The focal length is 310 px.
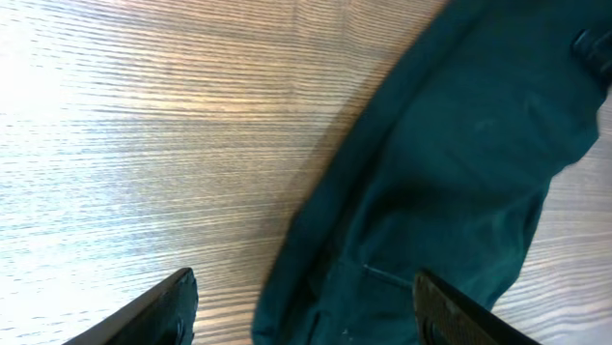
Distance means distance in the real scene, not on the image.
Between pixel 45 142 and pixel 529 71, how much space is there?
374mm

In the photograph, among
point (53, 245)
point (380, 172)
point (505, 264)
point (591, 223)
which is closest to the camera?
point (53, 245)

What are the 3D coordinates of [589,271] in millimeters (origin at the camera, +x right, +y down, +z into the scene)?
(371, 129, 404)

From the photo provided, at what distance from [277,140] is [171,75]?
76 mm

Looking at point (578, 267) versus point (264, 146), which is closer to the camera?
point (264, 146)

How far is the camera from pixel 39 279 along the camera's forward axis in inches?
7.12

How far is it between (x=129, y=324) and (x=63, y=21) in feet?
0.56

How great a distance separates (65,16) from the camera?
160mm

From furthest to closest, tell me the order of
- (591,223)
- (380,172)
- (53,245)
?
(591,223)
(380,172)
(53,245)

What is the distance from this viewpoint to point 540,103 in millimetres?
296

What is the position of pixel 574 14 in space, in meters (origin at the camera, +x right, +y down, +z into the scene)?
(0.255, -0.149, 0.293)

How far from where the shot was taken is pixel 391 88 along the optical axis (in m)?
0.24

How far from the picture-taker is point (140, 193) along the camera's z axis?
0.625 feet

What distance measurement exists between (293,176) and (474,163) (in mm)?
172

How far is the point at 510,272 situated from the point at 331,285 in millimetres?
224

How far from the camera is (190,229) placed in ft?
0.68

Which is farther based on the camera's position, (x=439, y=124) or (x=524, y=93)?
(x=524, y=93)

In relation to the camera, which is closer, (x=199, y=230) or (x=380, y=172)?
(x=199, y=230)

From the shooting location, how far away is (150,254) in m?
0.20

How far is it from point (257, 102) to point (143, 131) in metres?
0.07

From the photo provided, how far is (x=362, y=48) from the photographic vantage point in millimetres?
223

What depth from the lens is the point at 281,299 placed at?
0.783ft

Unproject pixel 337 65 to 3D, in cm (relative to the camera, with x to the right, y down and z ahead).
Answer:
(2.2, -7.5, 21.9)
